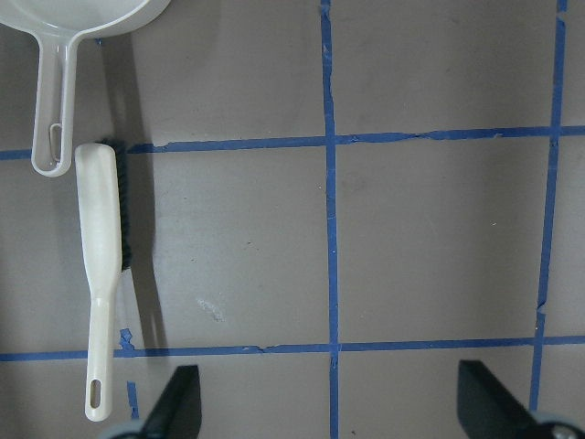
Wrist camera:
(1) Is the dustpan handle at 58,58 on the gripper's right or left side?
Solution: left
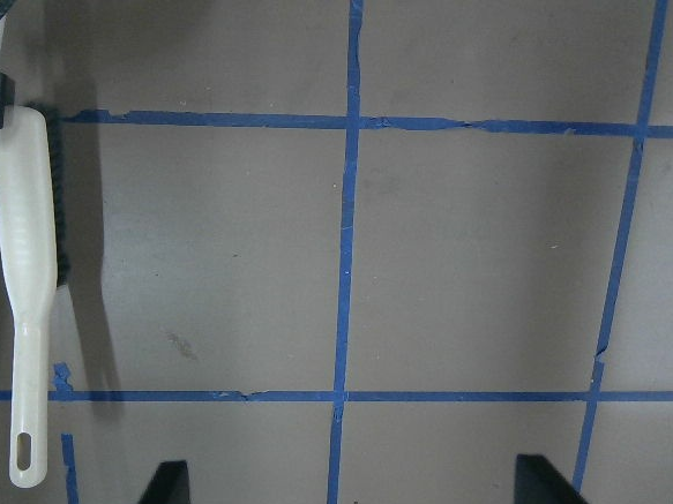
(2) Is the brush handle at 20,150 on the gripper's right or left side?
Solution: left
